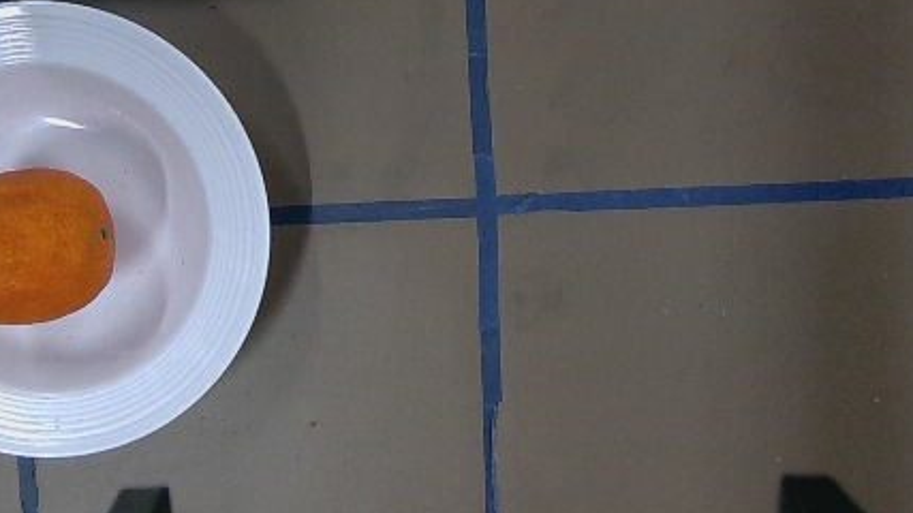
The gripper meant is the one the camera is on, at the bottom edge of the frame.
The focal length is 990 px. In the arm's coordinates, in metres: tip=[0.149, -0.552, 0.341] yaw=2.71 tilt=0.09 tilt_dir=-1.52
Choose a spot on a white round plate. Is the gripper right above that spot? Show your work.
White round plate: pixel (13, 86)
Where the gripper would land: (451, 250)
Offset right in the image ≈ -0.212 m
Offset up in the image ≈ 0.088 m
Image right, in the arm's axes = (cos(yaw), sin(yaw)) = (cos(2.71), sin(2.71)) = (-0.908, 0.418)
Image up, in the arm's axes = (-sin(yaw), cos(yaw)) = (-0.418, -0.908)
Move = offset right × image right + offset up × image up = -0.212 × (-0.908, 0.418) + 0.088 × (-0.418, -0.908) = (0.156, -0.169) m
Target = tip + move = (0.149, -0.552) + (0.156, -0.169) = (0.305, -0.721) m
Length of the move = √(0.156² + (-0.169)²) = 0.230 m
Lined up (within 0.02 m)? 0.230 ≥ 0.02, so no
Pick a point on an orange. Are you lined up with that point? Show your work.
Orange: pixel (28, 231)
Where the gripper would land: (451, 250)
Offset right in the image ≈ -0.188 m
Offset up in the image ≈ 0.020 m
Image right, in the arm's axes = (cos(yaw), sin(yaw)) = (cos(2.71), sin(2.71)) = (-0.908, 0.418)
Image up, in the arm's axes = (-sin(yaw), cos(yaw)) = (-0.418, -0.908)
Move = offset right × image right + offset up × image up = -0.188 × (-0.908, 0.418) + 0.020 × (-0.418, -0.908) = (0.162, -0.097) m
Target = tip + move = (0.149, -0.552) + (0.162, -0.097) = (0.311, -0.649) m
Length of the move = √(0.162² + (-0.097)²) = 0.189 m
Lined up (within 0.02 m)? 0.189 ≥ 0.02, so no
